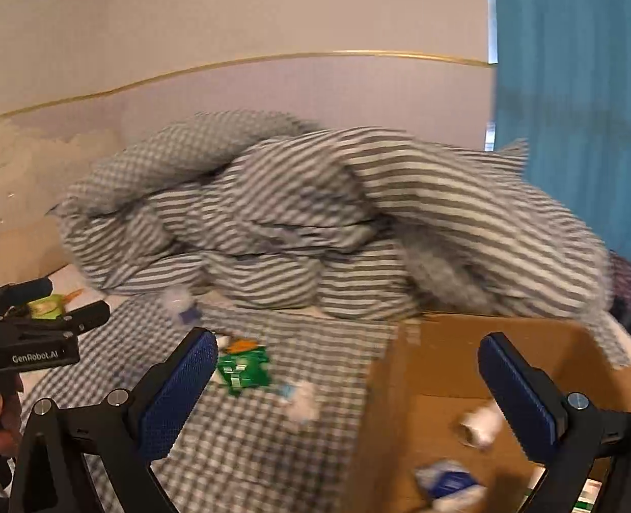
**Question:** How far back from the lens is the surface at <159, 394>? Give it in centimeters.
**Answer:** roughly 7.5 cm

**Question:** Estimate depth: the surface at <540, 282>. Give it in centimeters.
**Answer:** roughly 31.3 cm

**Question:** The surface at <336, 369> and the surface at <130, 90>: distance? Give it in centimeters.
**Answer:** roughly 179.6 cm

